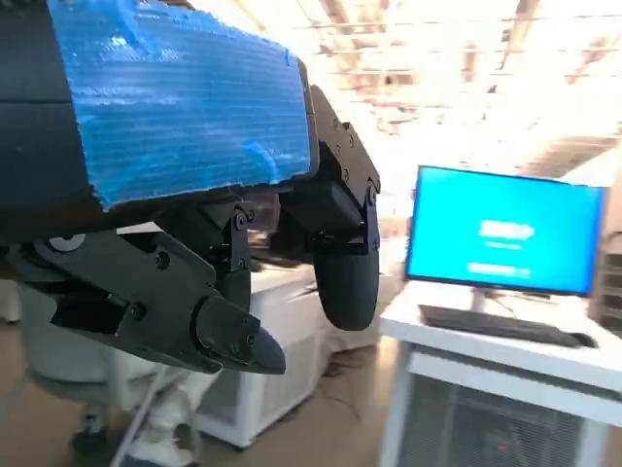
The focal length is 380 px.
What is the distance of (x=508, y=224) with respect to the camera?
113.8cm

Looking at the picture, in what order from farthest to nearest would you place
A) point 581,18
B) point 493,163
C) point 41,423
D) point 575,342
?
1. point 493,163
2. point 581,18
3. point 41,423
4. point 575,342

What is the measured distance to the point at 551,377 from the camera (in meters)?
0.93

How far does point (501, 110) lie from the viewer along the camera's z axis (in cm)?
430.5

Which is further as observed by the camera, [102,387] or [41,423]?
[41,423]

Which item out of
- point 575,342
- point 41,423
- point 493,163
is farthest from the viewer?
point 493,163

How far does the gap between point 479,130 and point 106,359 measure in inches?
175.76

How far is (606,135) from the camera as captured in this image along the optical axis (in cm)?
398.2

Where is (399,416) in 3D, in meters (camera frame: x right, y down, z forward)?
(0.311, 0.623, 1.307)

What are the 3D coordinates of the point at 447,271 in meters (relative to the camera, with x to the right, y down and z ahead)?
(0.419, 0.109, 1.159)

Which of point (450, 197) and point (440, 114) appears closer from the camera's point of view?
point (450, 197)

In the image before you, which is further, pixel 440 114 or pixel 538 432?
pixel 440 114

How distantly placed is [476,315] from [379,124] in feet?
13.28

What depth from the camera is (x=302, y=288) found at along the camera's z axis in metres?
1.85

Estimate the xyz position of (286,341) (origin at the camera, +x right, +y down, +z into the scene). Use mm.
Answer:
(-111, 494, 1795)

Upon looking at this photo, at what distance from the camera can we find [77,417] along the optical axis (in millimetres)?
1494

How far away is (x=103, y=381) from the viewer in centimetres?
111.1

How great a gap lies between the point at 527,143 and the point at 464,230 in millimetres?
3783

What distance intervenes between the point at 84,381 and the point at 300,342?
41.28 inches

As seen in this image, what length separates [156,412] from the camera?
1.27 meters

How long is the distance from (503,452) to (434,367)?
50.5 cm

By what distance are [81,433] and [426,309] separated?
132.3 cm

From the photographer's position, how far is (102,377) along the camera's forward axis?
1.10 m
